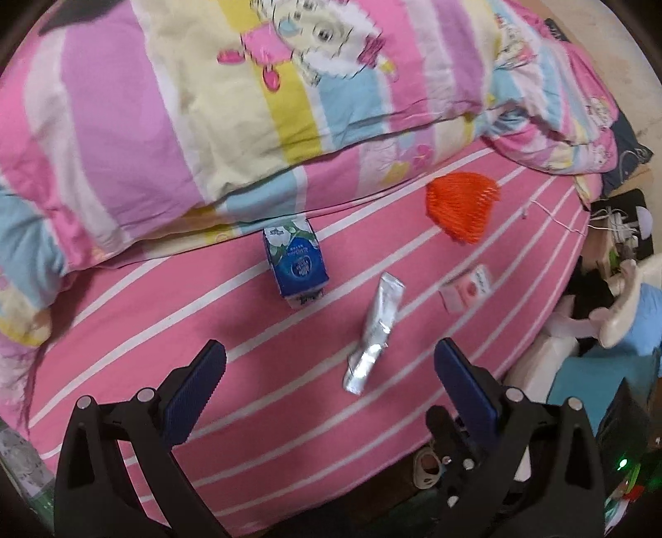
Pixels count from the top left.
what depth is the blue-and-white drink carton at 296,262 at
253 mm
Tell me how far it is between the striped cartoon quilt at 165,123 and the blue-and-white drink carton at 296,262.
176 mm
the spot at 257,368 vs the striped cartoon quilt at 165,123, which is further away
The spot at 257,368
